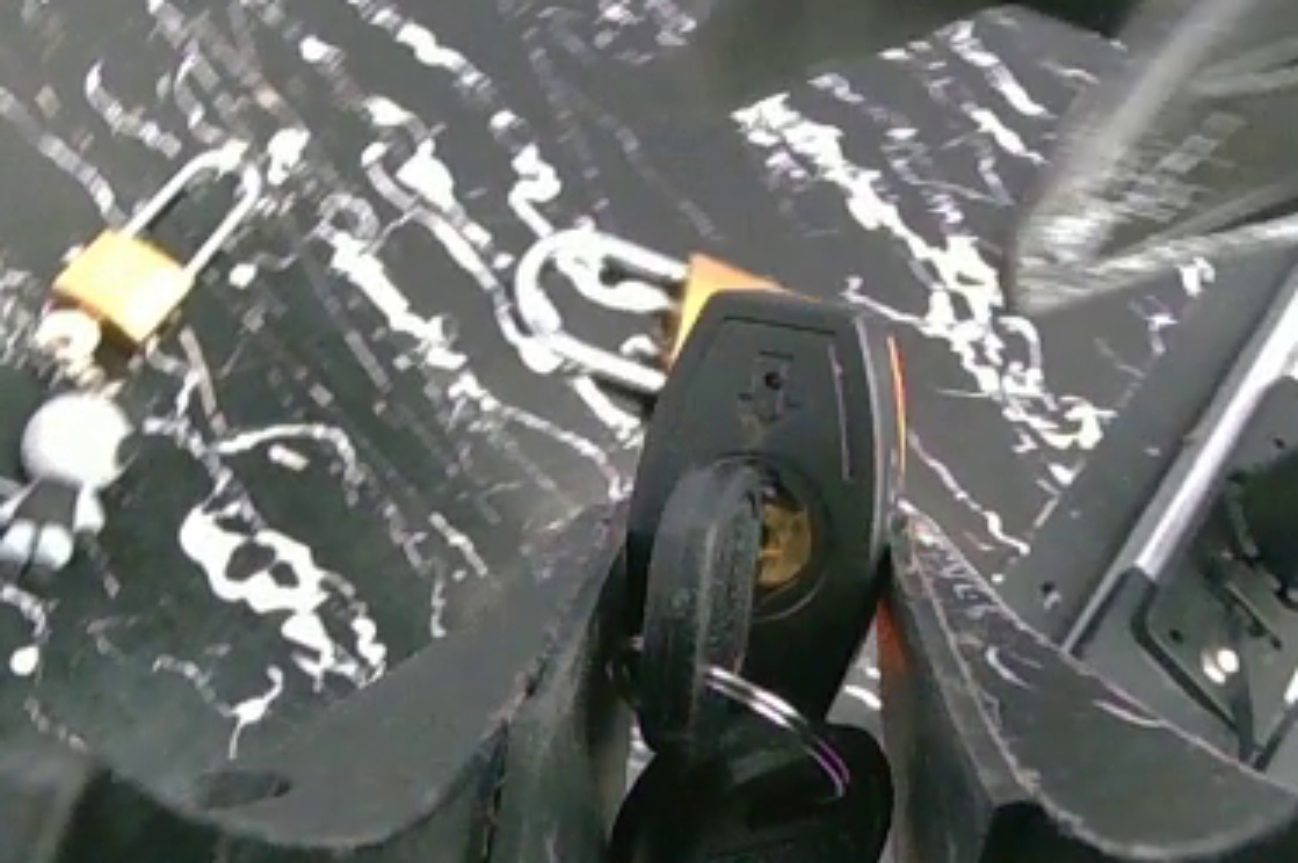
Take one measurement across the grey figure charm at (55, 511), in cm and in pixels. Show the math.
Real span ≈ 5.1 cm
Opposite edges: (33, 581), (92, 395)
Span in pixels = sqrt((92 - 33)^2 + (581 - 395)^2) = 195 px
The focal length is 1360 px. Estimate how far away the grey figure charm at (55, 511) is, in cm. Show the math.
Distance = focal length * real span / span in pixels = 1360 * 5.1 / 195 = 35.6 cm
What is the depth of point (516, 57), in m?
0.534
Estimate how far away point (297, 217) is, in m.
0.450
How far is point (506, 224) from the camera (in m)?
0.490
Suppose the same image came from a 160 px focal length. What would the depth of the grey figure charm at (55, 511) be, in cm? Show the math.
Distance = focal length * real span / span in pixels = 160 * 5.1 / 195 = 4.2 cm
